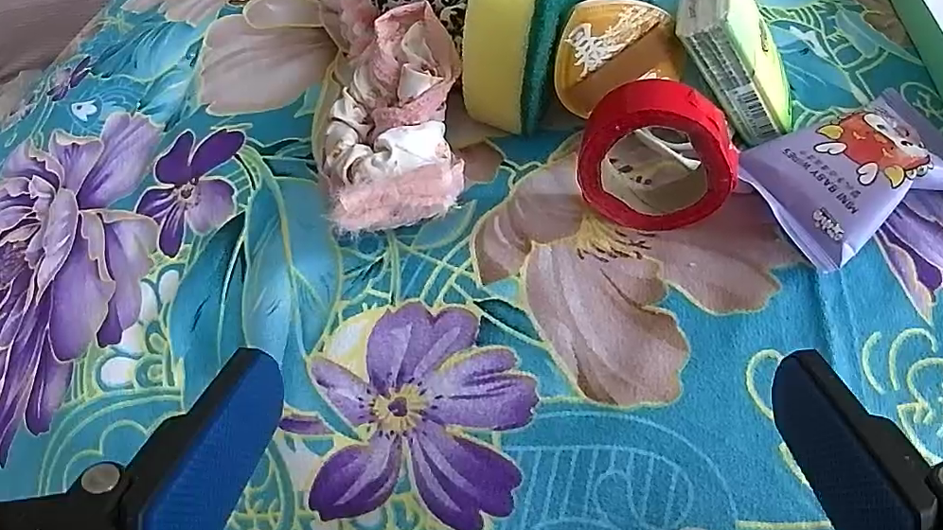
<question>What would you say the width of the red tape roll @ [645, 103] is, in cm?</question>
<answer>Approx. 5.1 centimetres.</answer>
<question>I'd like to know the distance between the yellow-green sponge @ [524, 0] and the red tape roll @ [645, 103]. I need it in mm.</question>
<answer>Approx. 53 millimetres.</answer>
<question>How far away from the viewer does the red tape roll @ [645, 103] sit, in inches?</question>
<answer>Approx. 6.8 inches.</answer>
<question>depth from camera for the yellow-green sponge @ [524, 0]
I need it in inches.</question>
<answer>Approx. 7.3 inches.</answer>
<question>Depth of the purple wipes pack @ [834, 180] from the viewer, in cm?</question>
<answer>Approx. 18.3 centimetres.</answer>
